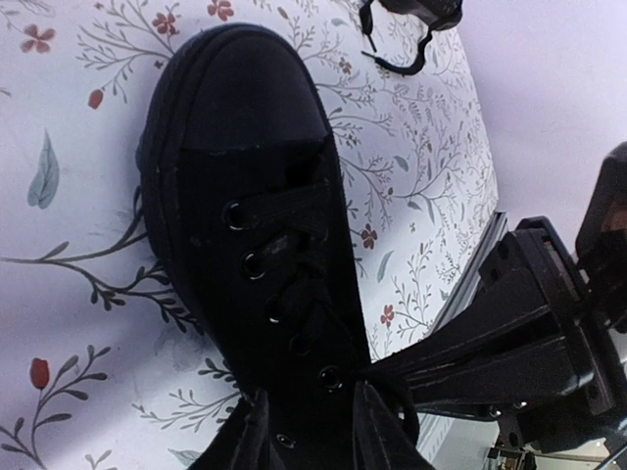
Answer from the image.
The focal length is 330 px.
Prompt: What horizontal-and-vertical displacement aligns the gripper with the black shoe seen at column 247, row 224?
(A) left: 1.9 centimetres / up: 4.6 centimetres (B) left: 1.9 centimetres / down: 4.6 centimetres
Response: (A)

Prompt: The black shoe seen at column 247, row 224: how far in front of the fingers, along the direction the hand points?
(A) 1.6 centimetres (B) 2.7 centimetres
Response: (B)

